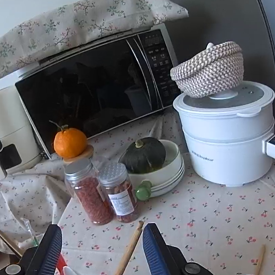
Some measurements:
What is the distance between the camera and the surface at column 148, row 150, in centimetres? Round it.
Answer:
Approximately 47 centimetres.
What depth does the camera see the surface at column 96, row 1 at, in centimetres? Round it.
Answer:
Approximately 48 centimetres.
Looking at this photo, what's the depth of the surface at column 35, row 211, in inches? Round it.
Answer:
Approximately 24 inches.
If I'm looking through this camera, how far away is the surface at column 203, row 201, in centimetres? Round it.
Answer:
Approximately 42 centimetres.
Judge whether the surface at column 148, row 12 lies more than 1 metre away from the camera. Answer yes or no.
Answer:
No.
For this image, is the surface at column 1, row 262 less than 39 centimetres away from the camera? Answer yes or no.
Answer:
No.
